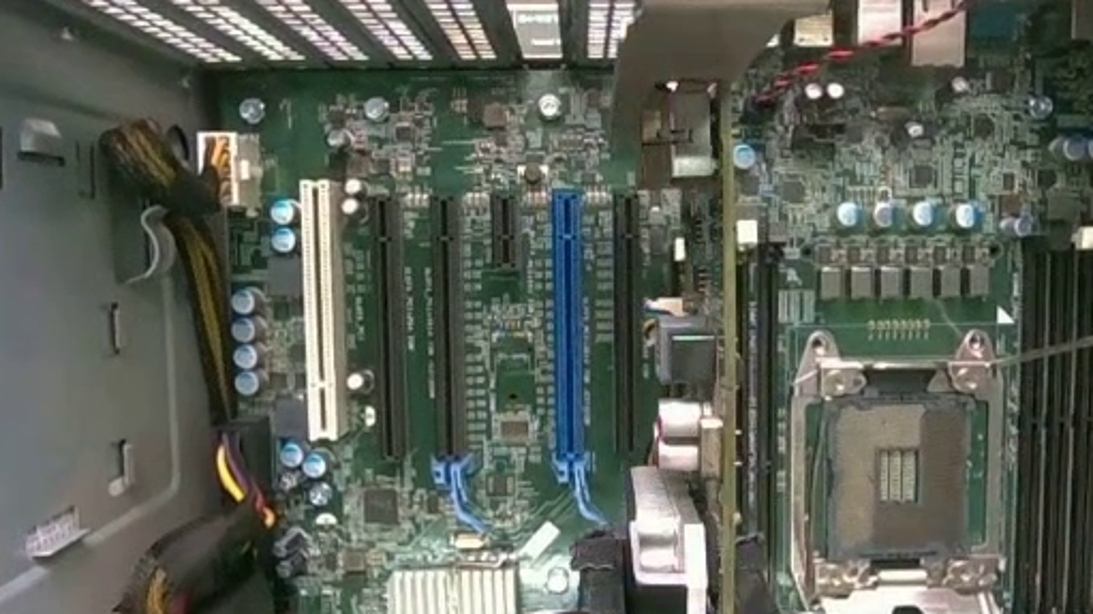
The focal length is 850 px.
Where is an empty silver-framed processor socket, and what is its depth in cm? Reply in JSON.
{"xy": [899, 471], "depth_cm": 29.9}
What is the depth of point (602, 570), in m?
0.13
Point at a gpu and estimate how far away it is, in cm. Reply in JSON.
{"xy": [706, 493], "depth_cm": 13.6}
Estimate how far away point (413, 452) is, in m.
0.29
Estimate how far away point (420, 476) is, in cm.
29.3
